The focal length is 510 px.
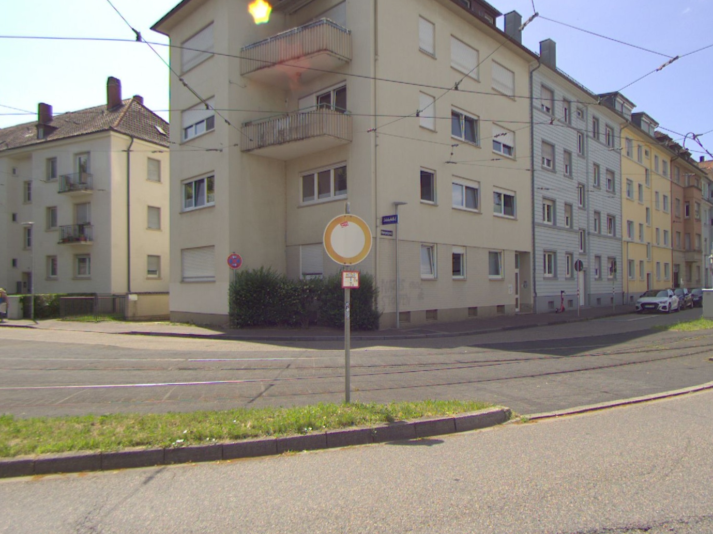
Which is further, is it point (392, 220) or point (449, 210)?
point (449, 210)

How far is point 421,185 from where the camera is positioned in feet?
69.5

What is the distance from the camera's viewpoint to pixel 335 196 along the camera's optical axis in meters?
19.9

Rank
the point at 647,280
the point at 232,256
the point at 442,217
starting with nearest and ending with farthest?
the point at 232,256 < the point at 442,217 < the point at 647,280

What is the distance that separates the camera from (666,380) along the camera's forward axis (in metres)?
8.24

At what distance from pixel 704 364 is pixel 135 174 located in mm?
29981

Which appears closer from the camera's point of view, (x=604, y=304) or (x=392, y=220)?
(x=392, y=220)

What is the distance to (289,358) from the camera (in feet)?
35.8

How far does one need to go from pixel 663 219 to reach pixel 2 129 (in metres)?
56.1

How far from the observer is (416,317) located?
20.5m

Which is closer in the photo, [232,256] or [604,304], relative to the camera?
[232,256]

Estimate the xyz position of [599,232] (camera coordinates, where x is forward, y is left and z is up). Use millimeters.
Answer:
(35196, -16919, 2338)

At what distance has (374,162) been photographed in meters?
18.8

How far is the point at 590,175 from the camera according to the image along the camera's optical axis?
112 ft

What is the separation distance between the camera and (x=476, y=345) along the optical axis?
13.0 metres

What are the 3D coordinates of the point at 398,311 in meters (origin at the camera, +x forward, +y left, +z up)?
(19.95, -1.67, -1.68)

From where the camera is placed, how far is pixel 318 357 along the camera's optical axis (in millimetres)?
11154

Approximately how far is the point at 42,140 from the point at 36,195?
10.8 feet

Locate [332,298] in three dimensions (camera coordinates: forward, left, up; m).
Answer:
(18.61, 0.87, -1.12)

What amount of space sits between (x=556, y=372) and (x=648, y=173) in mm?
42313

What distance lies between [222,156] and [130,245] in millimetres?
13245

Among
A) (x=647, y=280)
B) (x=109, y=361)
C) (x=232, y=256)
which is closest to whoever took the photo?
(x=109, y=361)

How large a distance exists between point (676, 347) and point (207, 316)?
1656 centimetres
